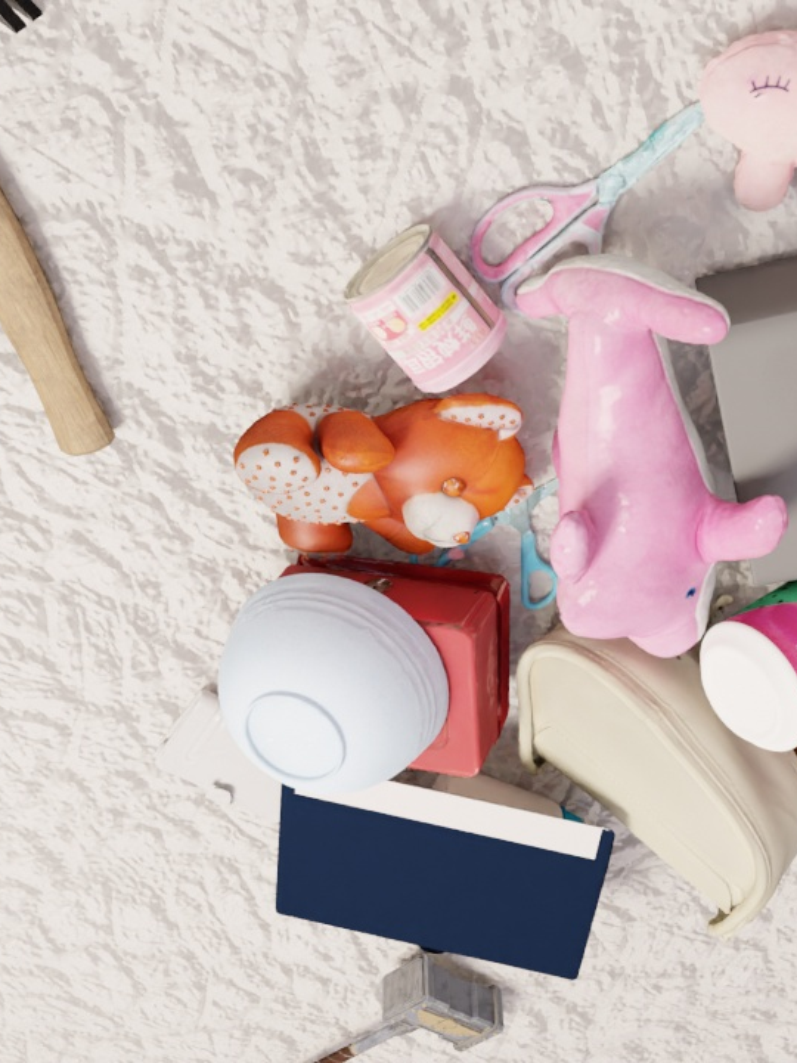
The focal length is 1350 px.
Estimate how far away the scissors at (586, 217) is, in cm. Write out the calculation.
Edge pixels: (472, 268), (703, 118)
Actual span across the line of sight ≈ 15.9 cm
Span in the image = sqrt((703 - 472)^2 + (268 - 118)^2) = 275 px
Depth = focal length * actual span / span in the image = 1350 * 15.9 / 275 = 78.1 cm
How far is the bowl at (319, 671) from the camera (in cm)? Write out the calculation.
Edge pixels: (218, 684), (448, 684)
Actual span across the line of sight ≈ 14.4 cm
Span in the image = 448 - 218 = 230 px
Depth = focal length * actual span / span in the image = 1350 * 14.4 / 230 = 84.5 cm
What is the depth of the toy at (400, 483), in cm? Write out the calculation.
Edge pixels: (236, 473), (524, 451)
Actual span across the line of sight ≈ 17.8 cm
Span in the image = sqrt((524 - 236)^2 + (473 - 451)^2) = 289 px
Depth = focal length * actual span / span in the image = 1350 * 17.8 / 289 = 83.1 cm
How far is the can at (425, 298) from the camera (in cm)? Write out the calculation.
Edge pixels: (376, 252), (477, 371)
Actual span across the line of sight ≈ 9.2 cm
Span in the image = sqrt((477 - 376)^2 + (371 - 252)^2) = 156 px
Depth = focal length * actual span / span in the image = 1350 * 9.2 / 156 = 79.6 cm
